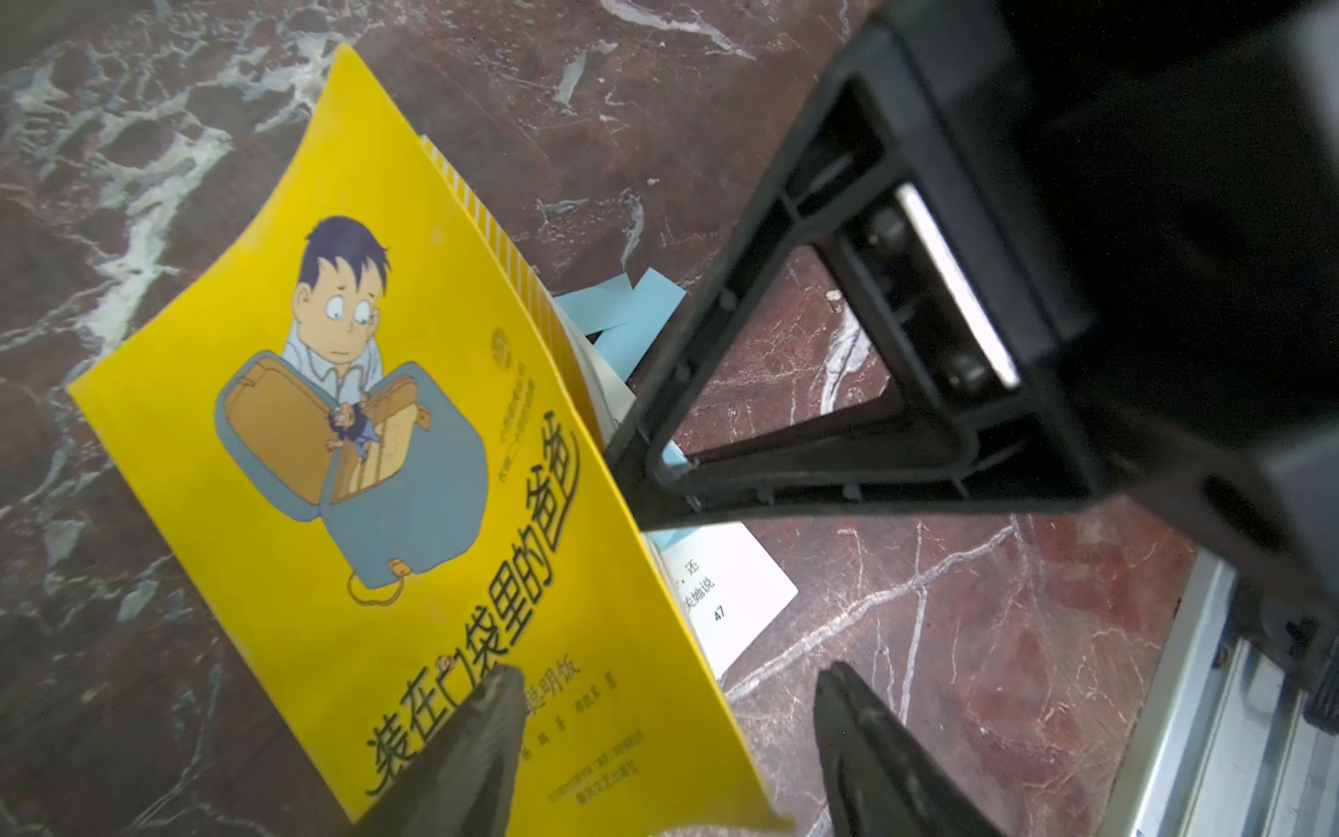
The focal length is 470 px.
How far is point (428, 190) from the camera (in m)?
0.126
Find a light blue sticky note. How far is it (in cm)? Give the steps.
Location: (653, 300)
Edges: (609, 363), (667, 279)
Size in the image = √((667 - 609)² + (363 - 279)²) = 102 px
Physical size ≈ 4.5 cm
Distance = focal length × physical size / size in the image = 470 × 4.5 / 102 = 20.7 cm
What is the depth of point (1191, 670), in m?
0.198
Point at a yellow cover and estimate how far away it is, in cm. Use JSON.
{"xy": [365, 472], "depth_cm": 14.6}
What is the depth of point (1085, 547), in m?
0.208
